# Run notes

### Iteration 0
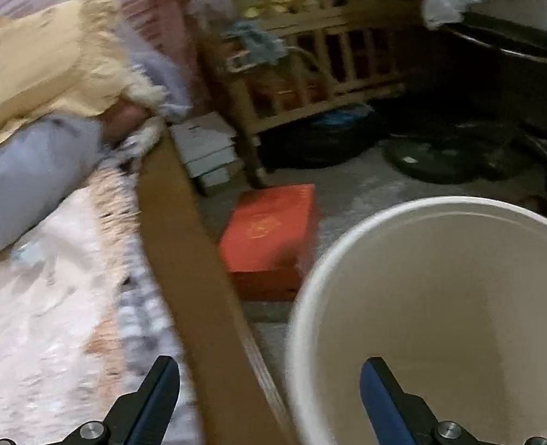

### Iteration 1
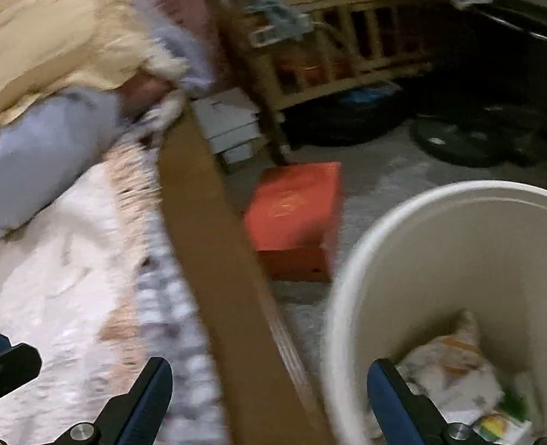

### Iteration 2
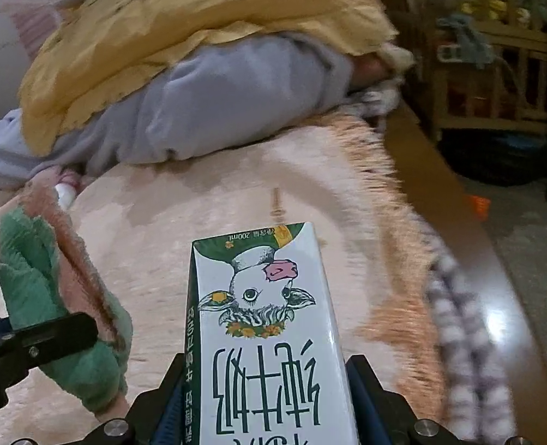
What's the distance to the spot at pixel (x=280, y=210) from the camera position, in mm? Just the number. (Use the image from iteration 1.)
801
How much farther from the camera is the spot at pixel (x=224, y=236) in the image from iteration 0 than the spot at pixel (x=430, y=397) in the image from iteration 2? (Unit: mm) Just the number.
688
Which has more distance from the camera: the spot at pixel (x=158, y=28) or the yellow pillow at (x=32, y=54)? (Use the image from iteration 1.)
spot at pixel (x=158, y=28)
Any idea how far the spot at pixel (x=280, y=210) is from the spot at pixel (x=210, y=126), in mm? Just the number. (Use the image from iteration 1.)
460
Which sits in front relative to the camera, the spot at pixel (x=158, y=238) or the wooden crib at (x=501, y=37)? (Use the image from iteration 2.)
spot at pixel (x=158, y=238)
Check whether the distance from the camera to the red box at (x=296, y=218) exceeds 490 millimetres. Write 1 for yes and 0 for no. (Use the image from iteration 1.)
1
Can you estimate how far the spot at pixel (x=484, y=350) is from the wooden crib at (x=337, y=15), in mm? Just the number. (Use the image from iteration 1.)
938
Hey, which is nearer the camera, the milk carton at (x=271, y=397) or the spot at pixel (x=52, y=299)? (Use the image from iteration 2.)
milk carton at (x=271, y=397)
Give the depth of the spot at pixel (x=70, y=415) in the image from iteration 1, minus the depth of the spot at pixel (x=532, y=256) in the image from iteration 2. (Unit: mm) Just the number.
-554
